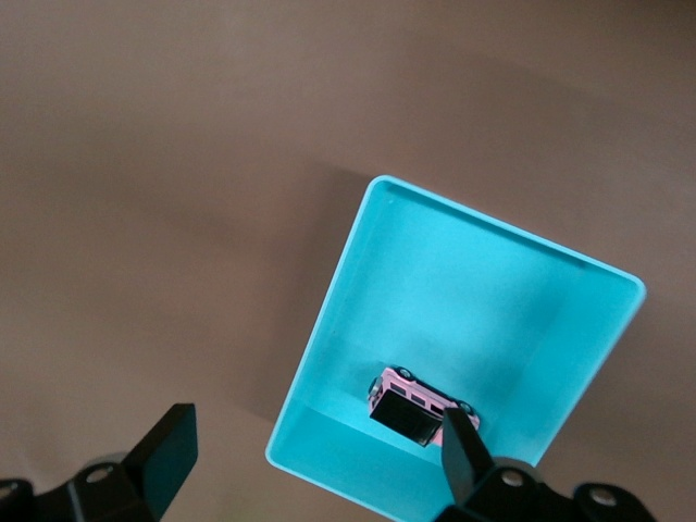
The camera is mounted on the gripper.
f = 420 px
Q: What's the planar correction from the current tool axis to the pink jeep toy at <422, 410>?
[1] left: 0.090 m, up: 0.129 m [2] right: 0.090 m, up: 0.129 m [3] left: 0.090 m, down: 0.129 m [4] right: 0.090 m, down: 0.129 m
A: [4]
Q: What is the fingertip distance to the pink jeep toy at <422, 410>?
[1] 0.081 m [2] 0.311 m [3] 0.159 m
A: [2]
